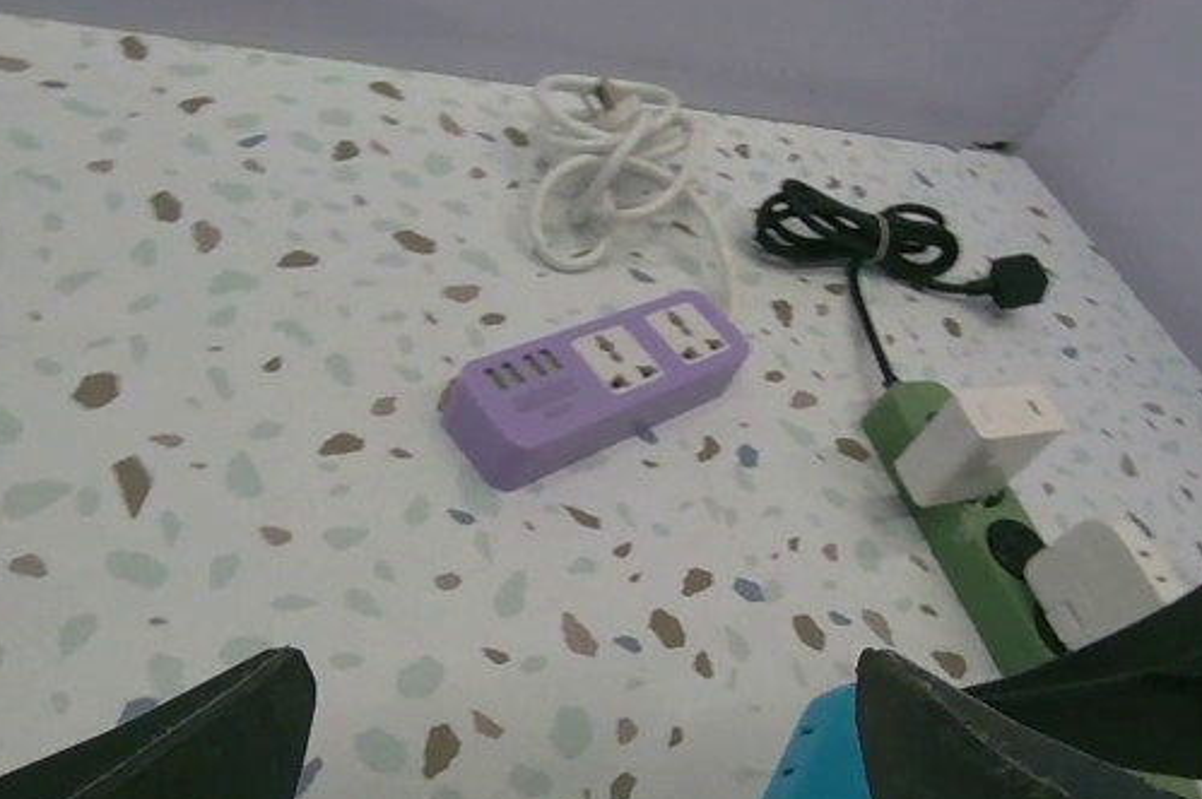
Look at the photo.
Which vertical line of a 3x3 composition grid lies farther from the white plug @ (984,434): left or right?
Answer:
Left.
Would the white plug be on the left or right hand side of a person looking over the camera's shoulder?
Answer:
Right.
